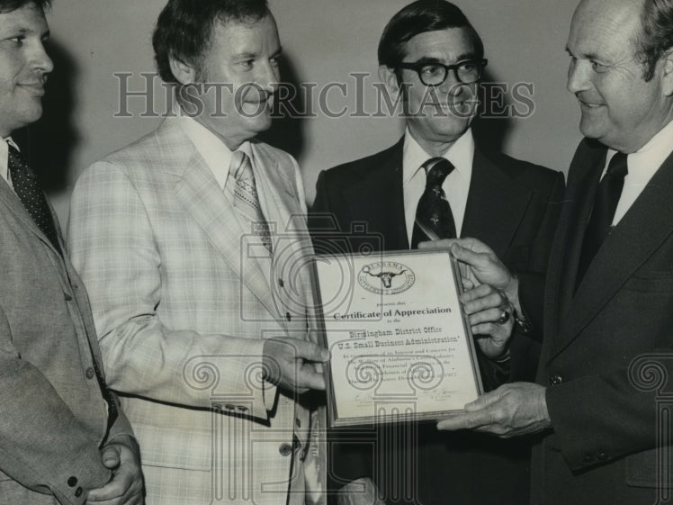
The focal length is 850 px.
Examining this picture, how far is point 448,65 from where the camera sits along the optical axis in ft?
8.33

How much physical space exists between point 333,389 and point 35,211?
849mm

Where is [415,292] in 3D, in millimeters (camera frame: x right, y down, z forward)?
(203, 102, 2212)

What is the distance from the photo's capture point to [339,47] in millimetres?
3056

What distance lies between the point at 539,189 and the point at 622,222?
0.46m

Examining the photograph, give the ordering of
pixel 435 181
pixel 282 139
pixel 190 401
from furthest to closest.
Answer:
pixel 282 139 → pixel 435 181 → pixel 190 401

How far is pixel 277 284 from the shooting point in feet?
7.49

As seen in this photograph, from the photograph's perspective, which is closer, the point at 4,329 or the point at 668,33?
the point at 4,329

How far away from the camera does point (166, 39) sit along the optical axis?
7.73 ft

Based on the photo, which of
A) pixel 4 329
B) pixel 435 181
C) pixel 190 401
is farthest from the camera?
pixel 435 181

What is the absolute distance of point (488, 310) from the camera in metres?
2.31

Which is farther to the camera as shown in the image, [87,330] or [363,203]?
[363,203]

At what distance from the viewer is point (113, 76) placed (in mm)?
2865

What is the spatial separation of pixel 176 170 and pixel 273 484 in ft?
2.80

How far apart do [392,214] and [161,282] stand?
76 cm

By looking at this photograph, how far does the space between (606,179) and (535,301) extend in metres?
0.39

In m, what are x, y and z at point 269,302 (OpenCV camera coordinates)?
(-0.18, 0.13, 2.23)

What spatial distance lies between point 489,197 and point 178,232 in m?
0.92

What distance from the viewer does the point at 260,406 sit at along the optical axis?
83.9 inches

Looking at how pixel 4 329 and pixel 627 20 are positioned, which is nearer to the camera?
pixel 4 329

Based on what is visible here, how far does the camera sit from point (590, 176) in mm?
2380

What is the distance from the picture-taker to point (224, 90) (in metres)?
2.26

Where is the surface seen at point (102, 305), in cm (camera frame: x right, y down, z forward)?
(-58, 13, 210)
